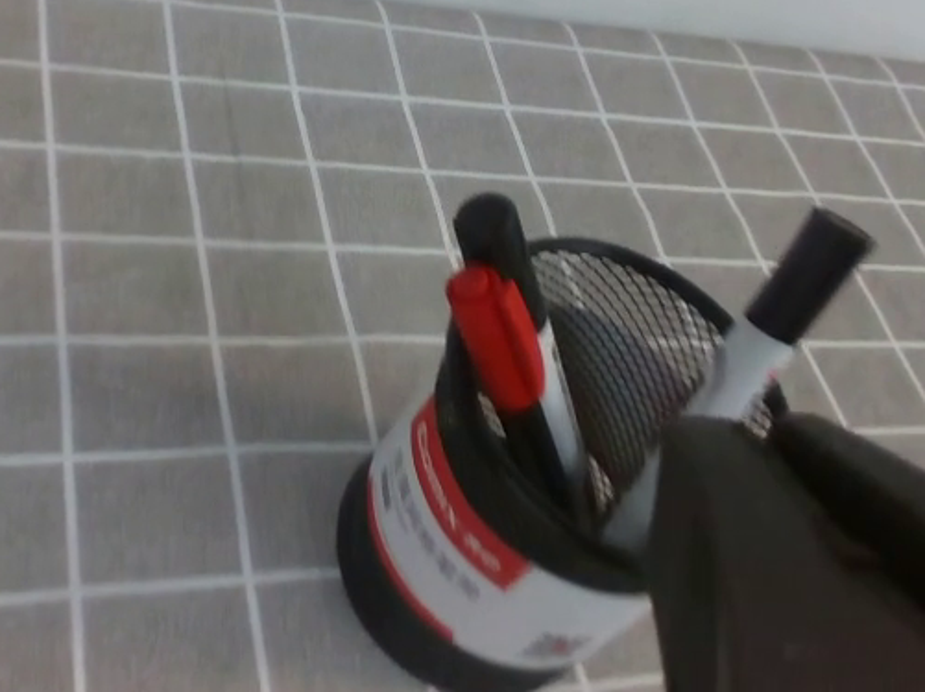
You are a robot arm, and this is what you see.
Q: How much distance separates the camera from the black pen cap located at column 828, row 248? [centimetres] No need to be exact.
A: 26 cm
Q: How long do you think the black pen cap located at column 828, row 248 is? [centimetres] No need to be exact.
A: 3 cm
